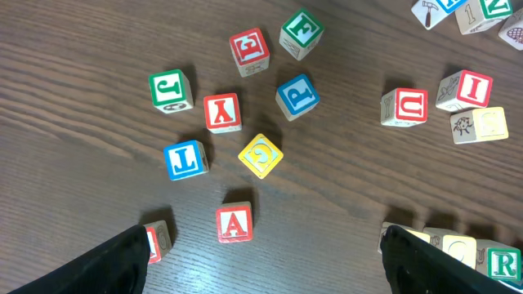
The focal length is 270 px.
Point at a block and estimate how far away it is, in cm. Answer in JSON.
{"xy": [302, 28], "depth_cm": 24.5}
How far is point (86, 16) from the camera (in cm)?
27.3
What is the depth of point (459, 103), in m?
0.248
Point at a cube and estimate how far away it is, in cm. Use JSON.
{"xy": [297, 95], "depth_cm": 24.0}
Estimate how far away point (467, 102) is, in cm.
24.3
